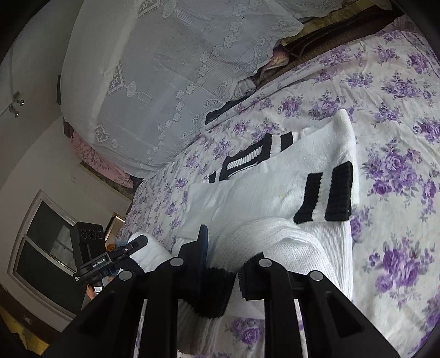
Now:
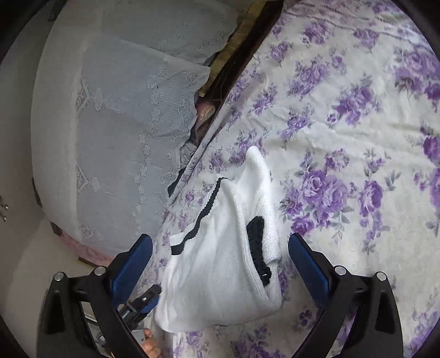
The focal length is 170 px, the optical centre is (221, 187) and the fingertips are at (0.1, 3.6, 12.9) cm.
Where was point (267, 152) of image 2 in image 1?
[355, 121]
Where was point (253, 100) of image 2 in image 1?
[347, 74]
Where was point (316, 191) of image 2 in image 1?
[396, 168]
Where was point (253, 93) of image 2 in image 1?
[349, 69]
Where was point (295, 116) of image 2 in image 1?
[386, 109]
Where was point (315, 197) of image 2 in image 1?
[394, 171]
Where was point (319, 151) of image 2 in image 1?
[403, 144]
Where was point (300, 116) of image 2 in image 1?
[391, 111]
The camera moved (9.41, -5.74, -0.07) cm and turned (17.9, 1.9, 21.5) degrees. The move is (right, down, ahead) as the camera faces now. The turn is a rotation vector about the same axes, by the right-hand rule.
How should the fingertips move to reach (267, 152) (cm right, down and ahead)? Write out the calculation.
In image 1: (355, 121)
Lens distortion: too large to triangulate
Estimated depth ≈ 21.3 cm
Right of the camera ≈ 6.1 cm
Down from the camera ≈ -4.6 cm
From the fingertips = (right, down, depth) - fingertips = (6.1, -4.6, 21.3) - (0.1, 3.6, 12.9) = (6.0, -8.2, 8.4) cm
Is that point where the fingertips would close? no
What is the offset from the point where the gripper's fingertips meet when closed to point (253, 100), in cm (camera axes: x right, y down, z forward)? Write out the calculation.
In image 1: (347, 74)
Lens distortion: too large to triangulate
Estimated depth ≈ 28.2 cm
Right of the camera ≈ 5.9 cm
Down from the camera ≈ -16.1 cm
From the fingertips = (right, down, depth) - fingertips = (5.9, -16.1, 28.2) - (0.1, 3.6, 12.9) = (5.8, -19.7, 15.3) cm
Is that point where the fingertips would close? no
